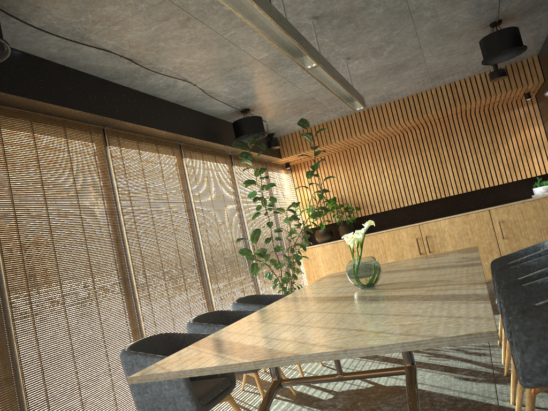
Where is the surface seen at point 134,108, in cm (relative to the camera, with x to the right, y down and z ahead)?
(-155, -107, 525)

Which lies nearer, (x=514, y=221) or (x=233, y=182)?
(x=233, y=182)

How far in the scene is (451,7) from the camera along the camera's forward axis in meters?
5.04

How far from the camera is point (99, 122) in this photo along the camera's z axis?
16.1ft

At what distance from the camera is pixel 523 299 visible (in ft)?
9.83

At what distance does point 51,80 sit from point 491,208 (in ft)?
23.6

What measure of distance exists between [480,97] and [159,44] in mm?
5773

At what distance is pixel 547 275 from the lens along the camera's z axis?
321cm

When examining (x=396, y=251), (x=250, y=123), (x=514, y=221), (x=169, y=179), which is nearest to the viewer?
(x=169, y=179)

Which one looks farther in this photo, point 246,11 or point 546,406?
point 546,406

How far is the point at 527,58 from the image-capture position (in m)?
7.66

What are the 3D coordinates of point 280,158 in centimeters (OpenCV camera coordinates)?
(13, -91, 926)

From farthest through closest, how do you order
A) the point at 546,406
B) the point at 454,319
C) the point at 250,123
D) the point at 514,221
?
1. the point at 514,221
2. the point at 250,123
3. the point at 546,406
4. the point at 454,319

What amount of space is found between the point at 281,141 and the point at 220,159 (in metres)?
2.16

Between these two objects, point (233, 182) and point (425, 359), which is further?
point (233, 182)

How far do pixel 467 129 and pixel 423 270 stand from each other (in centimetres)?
570

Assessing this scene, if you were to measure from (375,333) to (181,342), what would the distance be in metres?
2.17

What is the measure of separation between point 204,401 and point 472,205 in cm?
743

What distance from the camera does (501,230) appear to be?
26.9 feet

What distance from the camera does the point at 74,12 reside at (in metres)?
3.61

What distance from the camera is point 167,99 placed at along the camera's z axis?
5902 millimetres

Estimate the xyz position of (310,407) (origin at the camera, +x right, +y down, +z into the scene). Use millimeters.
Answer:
(319, 1757, 4126)

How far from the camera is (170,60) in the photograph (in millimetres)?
4808
